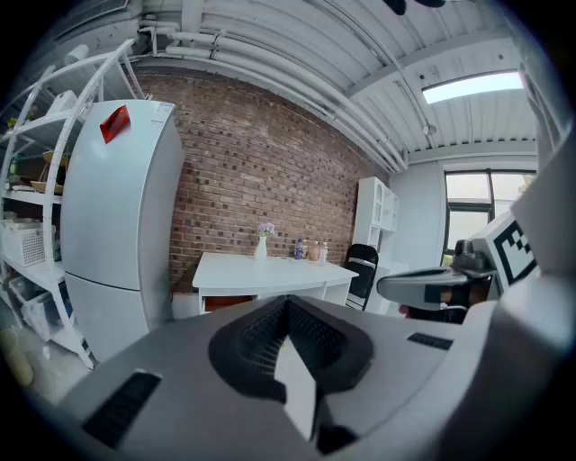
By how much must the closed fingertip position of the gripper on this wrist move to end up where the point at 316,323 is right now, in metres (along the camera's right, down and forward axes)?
(0.009, 0.004, -0.036)

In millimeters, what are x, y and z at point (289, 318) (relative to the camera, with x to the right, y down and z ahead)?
(1, 71, 99)

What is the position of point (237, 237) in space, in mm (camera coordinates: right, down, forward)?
(-456, 59, 1167)

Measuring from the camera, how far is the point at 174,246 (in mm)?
916

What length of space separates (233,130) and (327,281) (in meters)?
1.54

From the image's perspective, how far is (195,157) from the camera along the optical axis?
3.049ft

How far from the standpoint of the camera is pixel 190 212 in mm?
962

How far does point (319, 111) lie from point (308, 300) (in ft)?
6.66

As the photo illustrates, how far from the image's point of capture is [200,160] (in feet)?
3.12

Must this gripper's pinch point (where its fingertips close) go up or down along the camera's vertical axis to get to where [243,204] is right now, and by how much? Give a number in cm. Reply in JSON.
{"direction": "up", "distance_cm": 28.5}

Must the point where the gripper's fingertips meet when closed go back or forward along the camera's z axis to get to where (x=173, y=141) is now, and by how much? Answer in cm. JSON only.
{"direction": "forward", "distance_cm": 42.9}

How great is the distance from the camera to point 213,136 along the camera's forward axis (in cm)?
97.2

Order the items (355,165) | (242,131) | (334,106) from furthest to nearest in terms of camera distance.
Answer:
(355,165), (334,106), (242,131)

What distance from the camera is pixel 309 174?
1.48 meters

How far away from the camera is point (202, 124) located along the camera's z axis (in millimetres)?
906

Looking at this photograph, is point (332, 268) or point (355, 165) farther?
point (355, 165)

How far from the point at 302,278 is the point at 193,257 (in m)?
0.91

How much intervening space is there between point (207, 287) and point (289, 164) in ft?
4.30

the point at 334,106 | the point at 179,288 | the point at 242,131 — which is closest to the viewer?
the point at 179,288

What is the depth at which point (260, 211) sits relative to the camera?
49.17 inches

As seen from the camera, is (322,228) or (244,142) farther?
(322,228)

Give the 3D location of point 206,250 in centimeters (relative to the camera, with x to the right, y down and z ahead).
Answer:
(-69.4, 17.1, 104.8)

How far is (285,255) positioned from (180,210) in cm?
106.6

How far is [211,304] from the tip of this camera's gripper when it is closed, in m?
0.89

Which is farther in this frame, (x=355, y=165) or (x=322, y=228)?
(x=355, y=165)

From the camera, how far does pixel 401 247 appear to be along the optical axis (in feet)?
6.71

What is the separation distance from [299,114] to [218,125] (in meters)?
0.97
